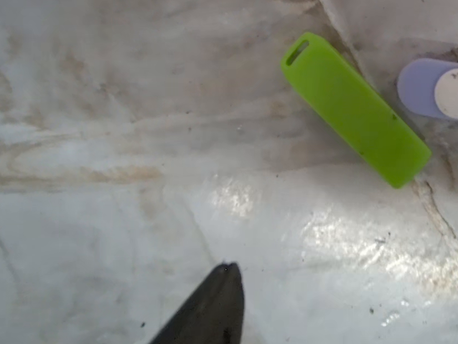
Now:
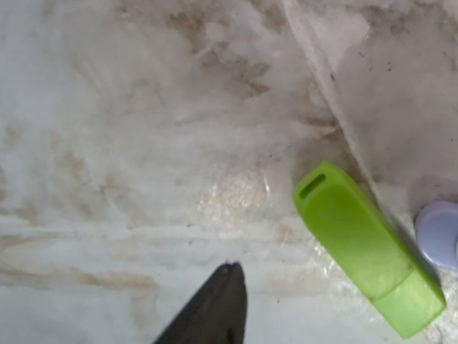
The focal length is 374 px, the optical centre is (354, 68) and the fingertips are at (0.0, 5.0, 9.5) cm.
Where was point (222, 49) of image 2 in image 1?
out of view
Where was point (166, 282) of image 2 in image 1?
[170, 171]
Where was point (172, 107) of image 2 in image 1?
[162, 0]
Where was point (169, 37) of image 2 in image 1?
out of view
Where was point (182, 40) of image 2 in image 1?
out of view
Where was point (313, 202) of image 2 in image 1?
[299, 67]
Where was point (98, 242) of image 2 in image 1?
[103, 139]
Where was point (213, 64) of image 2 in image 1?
out of view
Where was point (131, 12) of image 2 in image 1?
out of view
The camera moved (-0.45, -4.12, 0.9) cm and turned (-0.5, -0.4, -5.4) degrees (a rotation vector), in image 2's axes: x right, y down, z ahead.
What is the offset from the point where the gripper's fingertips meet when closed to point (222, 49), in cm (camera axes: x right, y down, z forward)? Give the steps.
In image 1: out of view, so can't triangulate
Depth by eye: about 11.7 cm
Right of the camera = (x - centre x) * depth / focal length = (222 - 354) * 11.7 / 374 = -4.1 cm
Down from the camera = (y - centre y) * depth / focal length = (49 - 68) * 11.7 / 374 = -0.6 cm
Offset = (right, down, depth) - fingertips = (-4.1, -0.6, 11.7) - (0.0, 5.0, 9.5) = (-4.1, -5.6, 2.2) cm
Is that point where the fingertips would close? no
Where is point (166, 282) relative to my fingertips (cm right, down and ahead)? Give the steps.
In image 1: (170, 171)
Lens distortion: small
Without the rotation = (170, 171) rotated by (0.5, 0.4, 5.4) degrees = (165, 150)
Shift in y = 150 - 282 = -132 px
Pixels from centre = 150 - 68 = 82 px
Depth = (focal length * move down - pixels from centre * move ahead) / shift = (374 * (-4.12) - 82 * 0.9) / (-132) = (-1540.88 - 73.8) / (-132) = -1614.68 / (-132) = 12.2 cm
Right of the camera: about -6.1 cm
Down from the camera: about 6.5 cm
Offset = (right, down, depth) - fingertips = (-6.1, 6.5, 12.2) - (0.0, 5.0, 9.5) = (-6.1, 1.5, 2.7) cm
Is that point where the fingertips would close? no
